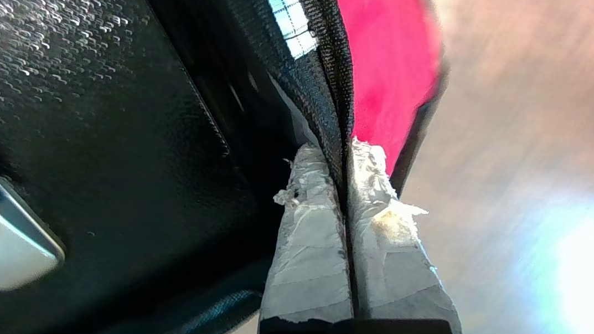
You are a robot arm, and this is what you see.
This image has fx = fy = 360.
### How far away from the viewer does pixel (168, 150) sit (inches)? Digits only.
9.5

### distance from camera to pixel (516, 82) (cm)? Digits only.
29.1

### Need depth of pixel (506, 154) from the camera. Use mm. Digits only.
313

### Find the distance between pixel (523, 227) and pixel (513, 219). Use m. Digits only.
0.018

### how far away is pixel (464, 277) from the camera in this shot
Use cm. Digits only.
35.6

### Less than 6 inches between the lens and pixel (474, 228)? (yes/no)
No.

